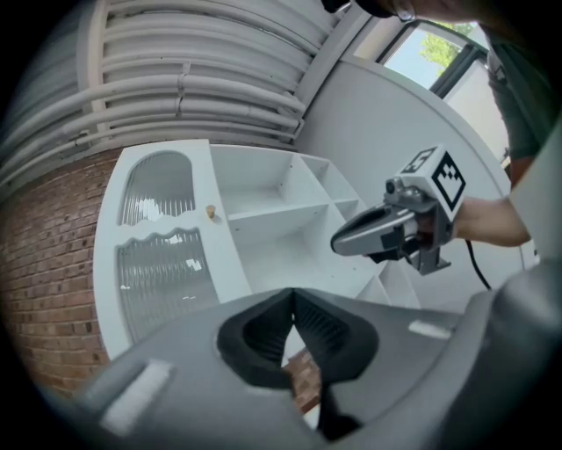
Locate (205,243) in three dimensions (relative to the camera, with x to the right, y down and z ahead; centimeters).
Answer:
(-16.0, 4.2, 24.1)

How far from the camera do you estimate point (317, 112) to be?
3.759 feet

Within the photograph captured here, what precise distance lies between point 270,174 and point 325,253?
504 millimetres

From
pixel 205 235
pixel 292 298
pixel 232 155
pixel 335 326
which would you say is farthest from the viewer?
pixel 232 155

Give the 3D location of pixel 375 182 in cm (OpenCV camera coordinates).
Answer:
(69.4, -31.4, 88.9)

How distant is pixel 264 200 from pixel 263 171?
0.158m

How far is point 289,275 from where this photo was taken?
0.548 meters

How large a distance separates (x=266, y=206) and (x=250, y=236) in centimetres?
29.8

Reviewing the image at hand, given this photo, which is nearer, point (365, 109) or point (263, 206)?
point (263, 206)

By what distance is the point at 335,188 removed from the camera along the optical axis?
2.739 ft

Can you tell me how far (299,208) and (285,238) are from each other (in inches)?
9.39

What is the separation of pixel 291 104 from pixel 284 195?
2.844 ft

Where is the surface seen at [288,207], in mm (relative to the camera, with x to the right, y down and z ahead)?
(9, -48, 421)

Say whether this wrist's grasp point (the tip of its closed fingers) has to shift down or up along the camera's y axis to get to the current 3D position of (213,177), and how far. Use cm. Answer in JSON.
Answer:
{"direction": "up", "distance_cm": 17.9}

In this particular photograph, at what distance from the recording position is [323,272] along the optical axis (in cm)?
62.6

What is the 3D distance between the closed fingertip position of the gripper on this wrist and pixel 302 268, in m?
0.517

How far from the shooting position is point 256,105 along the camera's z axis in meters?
1.109

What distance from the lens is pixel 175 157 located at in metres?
0.326

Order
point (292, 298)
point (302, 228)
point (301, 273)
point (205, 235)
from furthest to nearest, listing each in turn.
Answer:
point (302, 228)
point (301, 273)
point (205, 235)
point (292, 298)

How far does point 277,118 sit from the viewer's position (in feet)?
3.235

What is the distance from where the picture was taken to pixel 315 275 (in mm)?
603

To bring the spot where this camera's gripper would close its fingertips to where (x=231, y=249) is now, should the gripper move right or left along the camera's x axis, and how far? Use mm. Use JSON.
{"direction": "left", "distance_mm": 120}

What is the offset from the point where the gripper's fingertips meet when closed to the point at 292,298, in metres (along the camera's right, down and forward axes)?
(-0.002, 0.010, -0.008)

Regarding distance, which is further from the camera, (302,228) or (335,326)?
(302,228)

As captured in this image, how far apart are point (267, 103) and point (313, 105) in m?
0.497

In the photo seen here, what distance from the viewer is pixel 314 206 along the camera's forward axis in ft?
1.611

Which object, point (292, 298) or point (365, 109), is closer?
point (292, 298)
